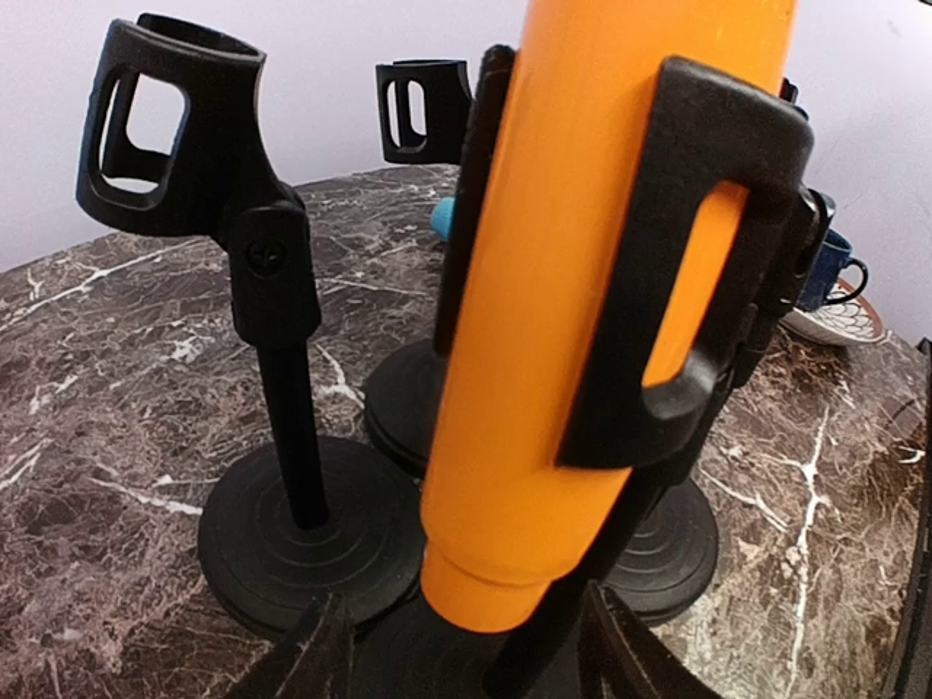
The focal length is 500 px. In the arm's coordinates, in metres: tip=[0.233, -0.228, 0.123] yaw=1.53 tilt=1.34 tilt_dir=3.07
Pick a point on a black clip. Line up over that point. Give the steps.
Black clip: pixel (717, 130)
Where the gripper would land: (465, 616)
Error right in the picture ≈ 0.011 m
Error up in the picture ≈ 0.002 m
Picture right, in the arm's axes = (cos(yaw), sin(yaw)) = (cos(1.53), sin(1.53)) = (0.041, 0.999)
Picture up, in the arm's axes = (-sin(yaw), cos(yaw)) = (-0.999, 0.041)
Move = error right × picture right + error up × picture up = 0.011 × (0.041, 0.999) + 0.002 × (-0.999, 0.041) = (-0.002, 0.011) m
New position = tip + move = (0.233, -0.228) + (-0.002, 0.011) = (0.231, -0.217) m
Distance to move = √((-0.002)² + 0.011²) = 0.011 m
Lined up to begin with (within 0.02 m)? 0.011 < 0.02, so yes
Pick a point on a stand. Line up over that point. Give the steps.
Stand: pixel (309, 520)
Where the gripper would land: (465, 616)
Error right in the picture ≈ -0.053 m
Error up in the picture ≈ 0.074 m
Picture right, in the arm's axes = (cos(yaw), sin(yaw)) = (cos(1.53), sin(1.53)) = (0.041, 0.999)
Picture up, in the arm's axes = (-sin(yaw), cos(yaw)) = (-0.999, 0.041)
Move = error right × picture right + error up × picture up = -0.053 × (0.041, 0.999) + 0.074 × (-0.999, 0.041) = (-0.076, -0.050) m
New position = tip + move = (0.233, -0.228) + (-0.076, -0.050) = (0.157, -0.278) m
Distance to move = √((-0.076)² + (-0.050)²) = 0.091 m
Lined up to begin with (within 0.02 m)? 0.091 ≥ 0.02, so no
